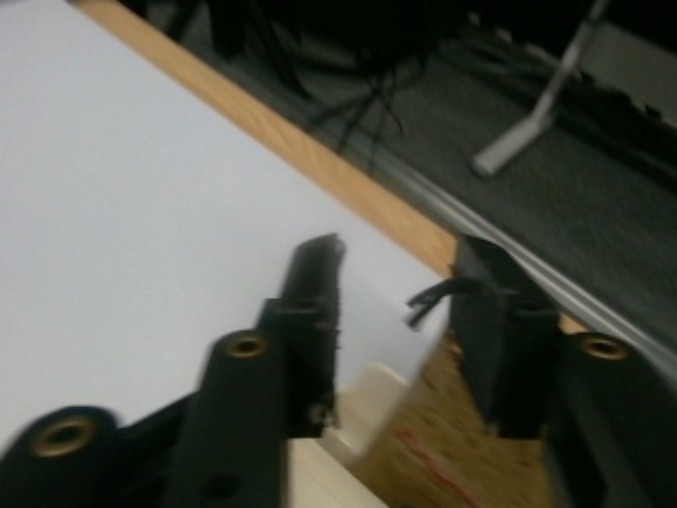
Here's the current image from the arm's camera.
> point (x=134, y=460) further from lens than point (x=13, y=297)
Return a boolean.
False
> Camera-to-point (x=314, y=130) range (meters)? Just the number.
1.46
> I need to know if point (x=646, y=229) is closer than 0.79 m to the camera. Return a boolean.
False
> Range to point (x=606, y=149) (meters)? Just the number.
1.62
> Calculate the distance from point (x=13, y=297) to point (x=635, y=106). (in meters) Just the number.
2.17
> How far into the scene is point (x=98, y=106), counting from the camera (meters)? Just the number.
0.45
